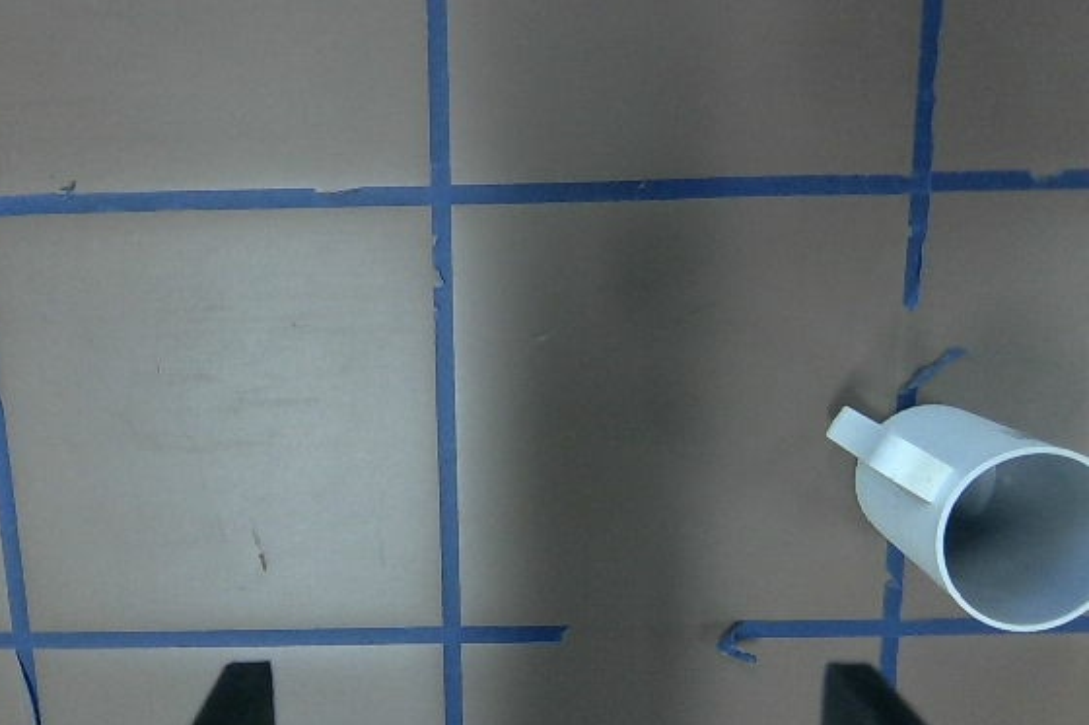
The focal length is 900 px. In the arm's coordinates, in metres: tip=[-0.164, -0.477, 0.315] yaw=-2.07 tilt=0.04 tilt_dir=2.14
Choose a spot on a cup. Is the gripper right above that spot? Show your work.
Cup: at (983, 502)
Spot straight below the gripper: (508, 384)
Error right in the picture ≈ 0.250 m
Error up in the picture ≈ -0.065 m
Picture right, in the arm's axes = (cos(yaw), sin(yaw)) = (cos(-2.07), sin(-2.07)) = (-0.479, -0.878)
Picture up, in the arm's axes = (-sin(yaw), cos(yaw)) = (0.878, -0.479)
Move = error right · picture right + error up · picture up = 0.250 · (-0.479, -0.878) + (-0.065) · (0.878, -0.479) = (-0.177, -0.188) m
Target = tip + move = (-0.164, -0.477) + (-0.177, -0.188) = (-0.341, -0.665) m
Distance to move = √((-0.177)² + (-0.188)²) = 0.258 m
Lined up (within 0.02 m)? 0.258 ≥ 0.02, so no
